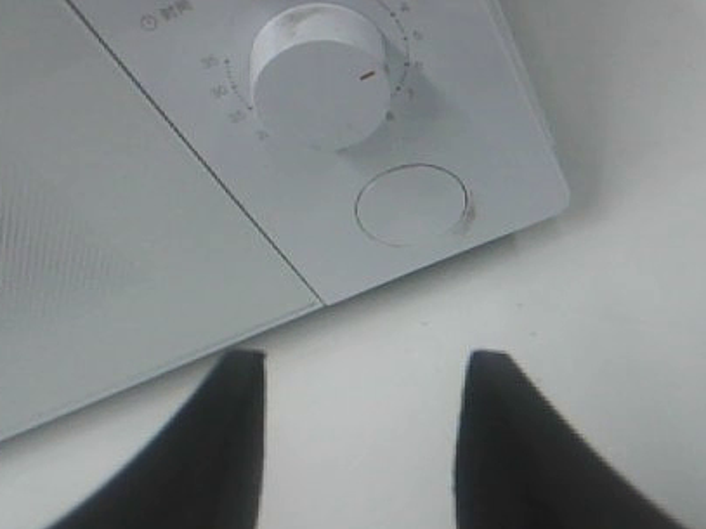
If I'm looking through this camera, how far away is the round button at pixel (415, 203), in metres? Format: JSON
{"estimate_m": 0.264}
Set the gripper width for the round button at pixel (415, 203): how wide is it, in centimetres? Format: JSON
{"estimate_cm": 3.3}
